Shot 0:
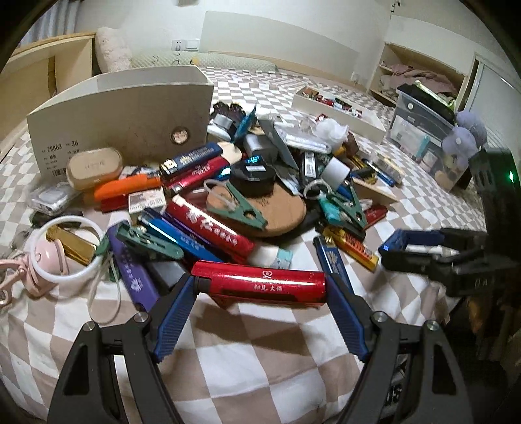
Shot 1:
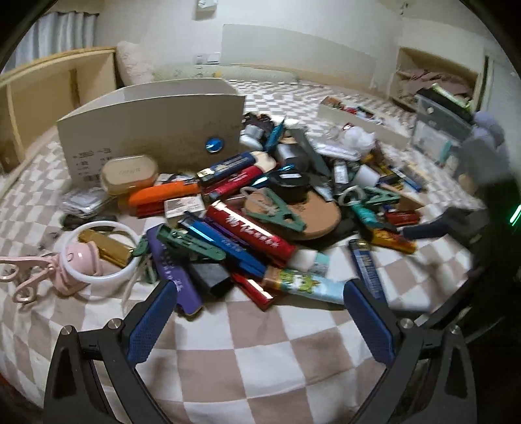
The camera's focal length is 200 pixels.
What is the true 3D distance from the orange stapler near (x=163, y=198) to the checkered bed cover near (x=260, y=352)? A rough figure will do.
approx. 176 millimeters
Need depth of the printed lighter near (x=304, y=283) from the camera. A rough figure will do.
approx. 148 millimeters
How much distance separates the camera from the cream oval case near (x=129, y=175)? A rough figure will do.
approx. 185 millimeters
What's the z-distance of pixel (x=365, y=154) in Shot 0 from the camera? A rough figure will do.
approx. 352 millimeters
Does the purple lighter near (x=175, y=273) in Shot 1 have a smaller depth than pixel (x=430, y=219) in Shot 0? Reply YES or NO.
YES
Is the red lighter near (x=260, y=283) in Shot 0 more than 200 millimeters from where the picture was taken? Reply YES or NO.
NO
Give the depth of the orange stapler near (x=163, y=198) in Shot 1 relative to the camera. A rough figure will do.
approx. 198 millimeters
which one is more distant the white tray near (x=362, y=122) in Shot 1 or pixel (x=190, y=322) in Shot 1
the white tray near (x=362, y=122) in Shot 1
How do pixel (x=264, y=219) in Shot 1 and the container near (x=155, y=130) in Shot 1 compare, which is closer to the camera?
pixel (x=264, y=219) in Shot 1
